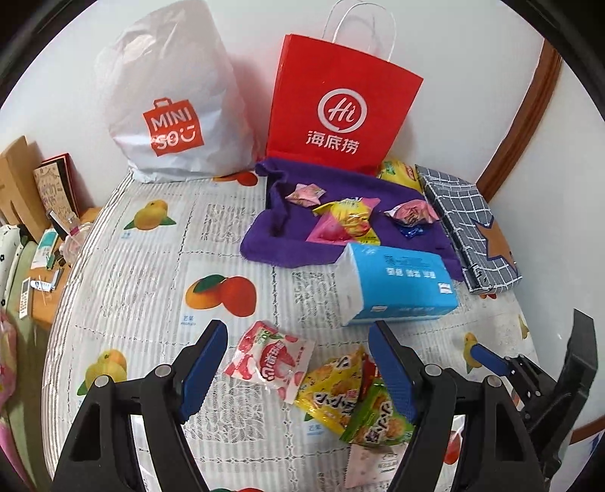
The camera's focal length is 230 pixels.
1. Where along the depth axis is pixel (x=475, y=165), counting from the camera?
roughly 52.5 cm
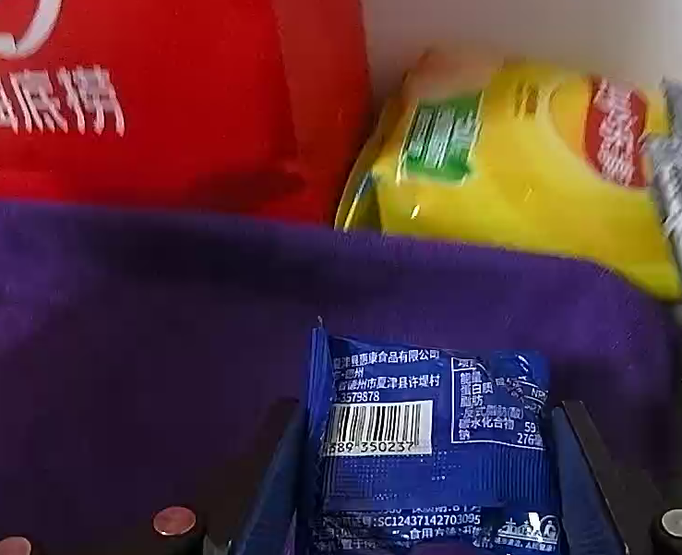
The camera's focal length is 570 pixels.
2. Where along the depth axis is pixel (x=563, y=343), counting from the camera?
roughly 17.3 cm
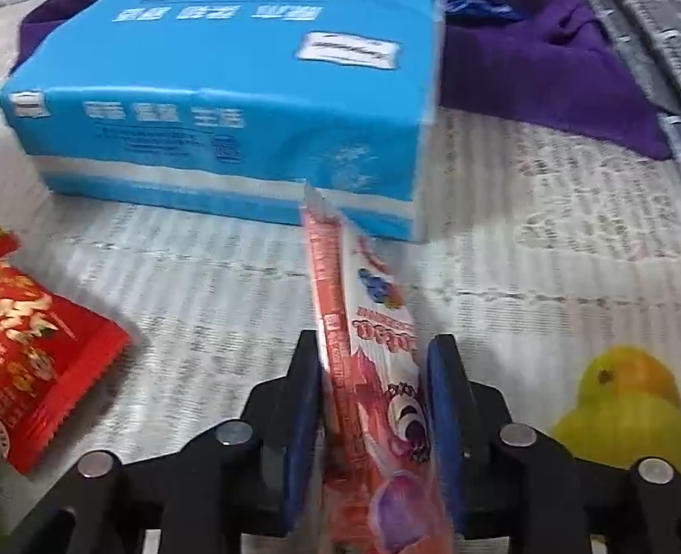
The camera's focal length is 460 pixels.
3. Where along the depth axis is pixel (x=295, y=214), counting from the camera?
roughly 14.9 cm
